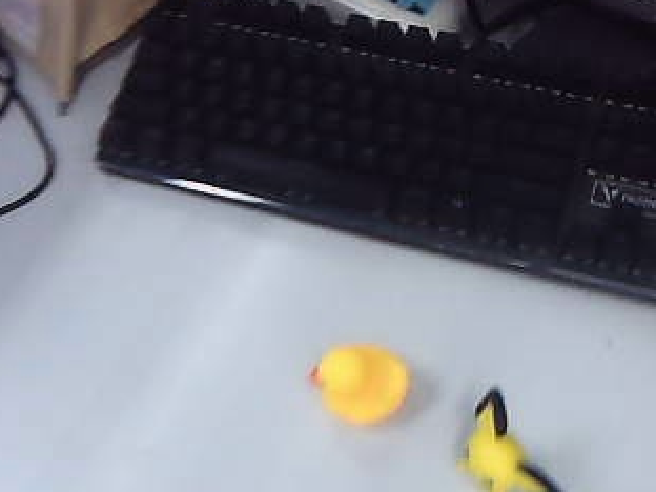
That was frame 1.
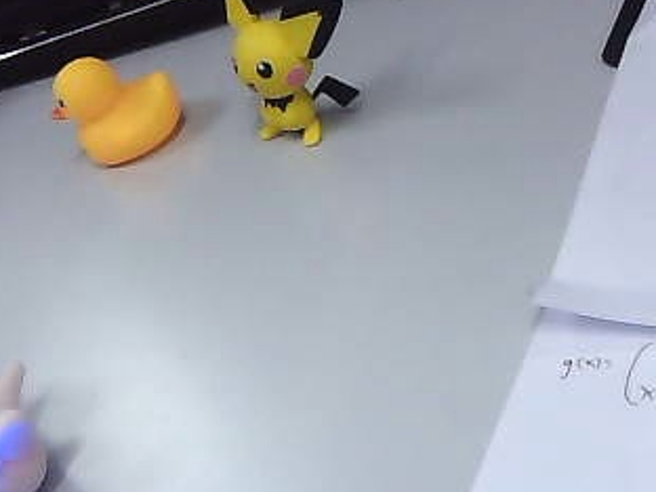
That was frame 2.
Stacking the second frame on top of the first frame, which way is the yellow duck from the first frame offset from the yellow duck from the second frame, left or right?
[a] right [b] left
[a]
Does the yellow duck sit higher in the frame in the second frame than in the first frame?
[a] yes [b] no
[a]
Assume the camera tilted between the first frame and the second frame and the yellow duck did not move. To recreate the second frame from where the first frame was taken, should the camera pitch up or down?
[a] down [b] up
[a]
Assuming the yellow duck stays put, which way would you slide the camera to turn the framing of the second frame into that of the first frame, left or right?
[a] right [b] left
[b]
